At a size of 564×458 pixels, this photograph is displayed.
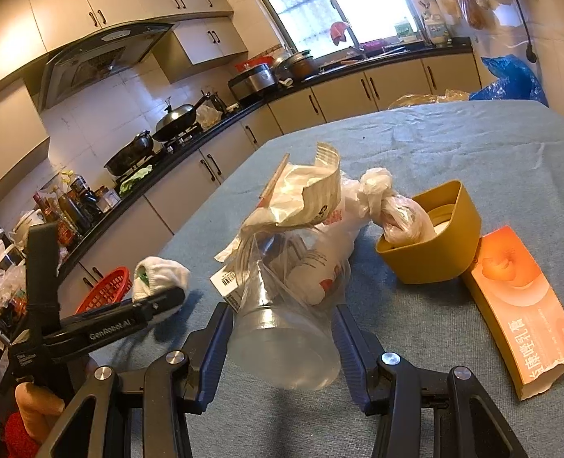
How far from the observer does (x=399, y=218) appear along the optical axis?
0.142 m

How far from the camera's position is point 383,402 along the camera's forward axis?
58mm

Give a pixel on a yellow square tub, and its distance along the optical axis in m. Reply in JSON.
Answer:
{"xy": [435, 243], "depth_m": 0.114}

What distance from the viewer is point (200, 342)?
84 mm

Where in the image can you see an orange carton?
[527, 313]

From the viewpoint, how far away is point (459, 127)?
292 millimetres

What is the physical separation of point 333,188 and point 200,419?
0.173 m

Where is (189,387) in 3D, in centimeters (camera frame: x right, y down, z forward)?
(-2.9, 4.9, 6.4)

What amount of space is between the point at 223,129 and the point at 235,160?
0.199 meters

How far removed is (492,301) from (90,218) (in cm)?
117.0

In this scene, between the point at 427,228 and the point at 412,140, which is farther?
the point at 412,140

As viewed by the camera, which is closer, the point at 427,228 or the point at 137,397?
the point at 137,397

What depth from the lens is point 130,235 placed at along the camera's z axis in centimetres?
86.8

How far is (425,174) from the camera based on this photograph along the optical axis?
242 mm

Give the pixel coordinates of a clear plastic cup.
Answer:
(285,346)

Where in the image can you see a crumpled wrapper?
[301, 194]

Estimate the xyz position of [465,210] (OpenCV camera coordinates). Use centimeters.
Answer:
(10.7, -1.2, 11.8)

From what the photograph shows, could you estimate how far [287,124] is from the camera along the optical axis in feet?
5.559

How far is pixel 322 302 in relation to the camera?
15.6 cm

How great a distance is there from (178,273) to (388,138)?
0.350 meters

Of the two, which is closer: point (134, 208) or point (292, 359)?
point (292, 359)
